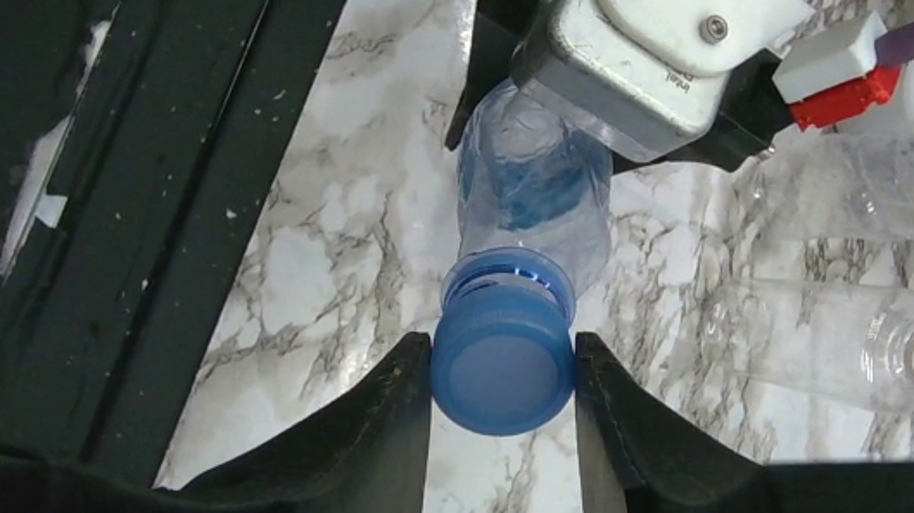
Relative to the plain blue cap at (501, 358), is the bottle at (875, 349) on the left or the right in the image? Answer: right
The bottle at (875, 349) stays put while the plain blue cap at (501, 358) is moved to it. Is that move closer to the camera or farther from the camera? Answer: farther
